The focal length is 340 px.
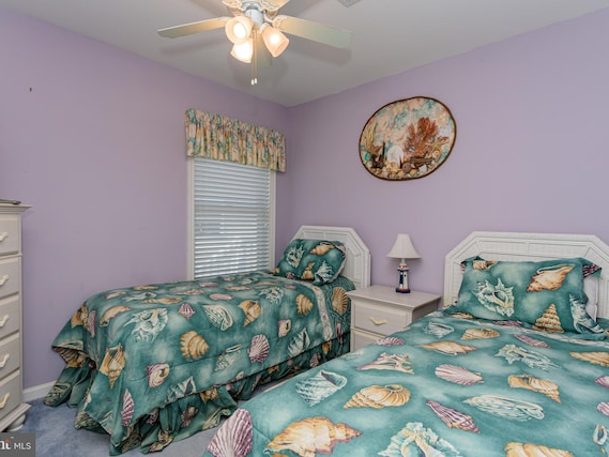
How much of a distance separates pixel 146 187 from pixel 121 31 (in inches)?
45.8

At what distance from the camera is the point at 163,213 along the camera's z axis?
2.98 m

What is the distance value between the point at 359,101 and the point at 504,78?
1.27 meters

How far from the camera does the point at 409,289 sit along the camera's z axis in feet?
9.33

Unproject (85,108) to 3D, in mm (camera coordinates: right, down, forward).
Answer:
(-1647, -900, 2531)

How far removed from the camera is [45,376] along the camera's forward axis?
2.40 meters

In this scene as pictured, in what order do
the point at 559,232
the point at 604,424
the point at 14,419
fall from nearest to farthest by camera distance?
1. the point at 604,424
2. the point at 14,419
3. the point at 559,232

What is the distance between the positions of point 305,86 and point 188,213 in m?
1.69

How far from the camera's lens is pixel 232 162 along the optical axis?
3.42 metres

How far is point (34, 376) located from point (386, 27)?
344 centimetres

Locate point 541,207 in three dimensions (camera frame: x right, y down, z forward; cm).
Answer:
(161, -15, 230)

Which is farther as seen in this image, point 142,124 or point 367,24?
point 142,124

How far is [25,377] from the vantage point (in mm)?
2312

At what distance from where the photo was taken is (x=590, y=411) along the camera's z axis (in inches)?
40.5

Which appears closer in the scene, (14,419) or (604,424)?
(604,424)

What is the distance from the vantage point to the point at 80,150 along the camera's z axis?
2.52 metres

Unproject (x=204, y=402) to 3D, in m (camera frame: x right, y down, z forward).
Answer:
(-0.62, 1.08, 2.09)

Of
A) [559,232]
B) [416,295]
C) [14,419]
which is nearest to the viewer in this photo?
[14,419]

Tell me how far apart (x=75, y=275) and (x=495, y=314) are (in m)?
2.86

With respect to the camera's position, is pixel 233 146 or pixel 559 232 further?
pixel 233 146

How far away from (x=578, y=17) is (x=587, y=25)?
0.25ft

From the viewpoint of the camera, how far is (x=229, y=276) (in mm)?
3249

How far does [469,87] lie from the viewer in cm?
263
